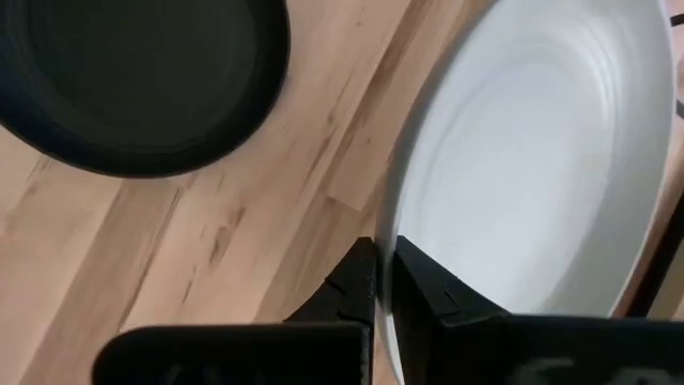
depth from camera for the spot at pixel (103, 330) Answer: approx. 10.2 inches
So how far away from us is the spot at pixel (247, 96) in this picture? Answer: approx. 10.2 inches
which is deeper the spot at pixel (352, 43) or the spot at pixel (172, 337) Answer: the spot at pixel (352, 43)
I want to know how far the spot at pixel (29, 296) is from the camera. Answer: approx. 9.6 inches
